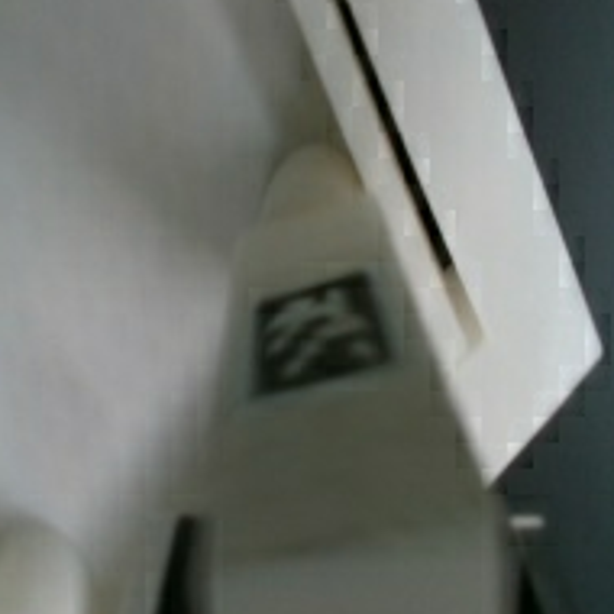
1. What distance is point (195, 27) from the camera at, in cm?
About 13 centimetres from the camera.
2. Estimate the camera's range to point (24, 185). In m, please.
0.14 metres.
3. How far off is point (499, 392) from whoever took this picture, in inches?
I'd say 5 inches.
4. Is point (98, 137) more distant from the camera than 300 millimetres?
No.
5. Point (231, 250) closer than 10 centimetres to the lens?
No.
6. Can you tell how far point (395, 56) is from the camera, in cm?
Close to 10 centimetres.
